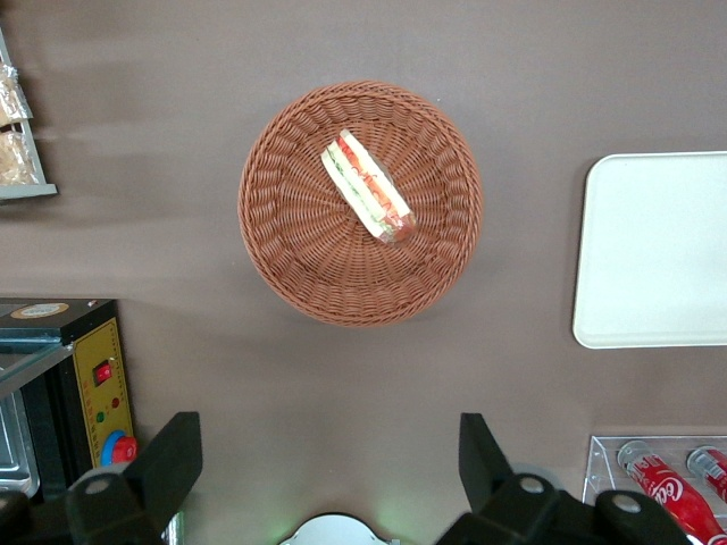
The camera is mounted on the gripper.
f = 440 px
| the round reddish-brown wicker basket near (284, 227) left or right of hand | left |
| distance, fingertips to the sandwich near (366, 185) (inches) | 13.8 |
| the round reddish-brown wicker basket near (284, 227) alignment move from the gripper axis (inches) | left by 3.7; up by 1.9 |
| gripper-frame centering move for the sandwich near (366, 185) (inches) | right by 0.5; up by 3.9 |
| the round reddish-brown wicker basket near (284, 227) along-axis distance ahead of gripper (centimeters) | 43.0 |
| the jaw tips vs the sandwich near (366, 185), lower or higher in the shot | lower |
